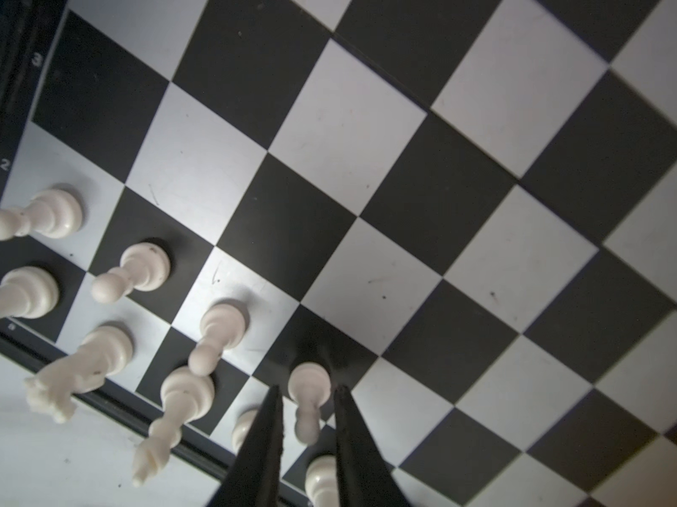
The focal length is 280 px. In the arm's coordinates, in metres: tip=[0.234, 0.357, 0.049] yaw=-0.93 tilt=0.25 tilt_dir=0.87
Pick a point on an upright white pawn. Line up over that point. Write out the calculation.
Upright white pawn: at (308, 381)
Spot straight below the gripper: (302, 401)
Offset right in the image ~ 0.002 m
Offset up in the image ~ 0.001 m
Image right, in the arm's axes = (cos(yaw), sin(yaw)) = (cos(-0.93), sin(-0.93)) = (0.598, -0.802)
Image up, in the arm's axes = (-sin(yaw), cos(yaw)) = (0.802, 0.598)
Move = offset right * image right + offset up * image up = 0.002 * (0.598, -0.802) + 0.001 * (0.802, 0.598) = (0.002, -0.001) m
Target = tip + move = (0.234, 0.357) + (0.002, -0.001) = (0.236, 0.356) m
Length of the move = sqrt(0.002**2 + (-0.001)**2) = 0.002 m
Lined up before moving (within 0.02 m)? 0.002 < 0.02, so yes
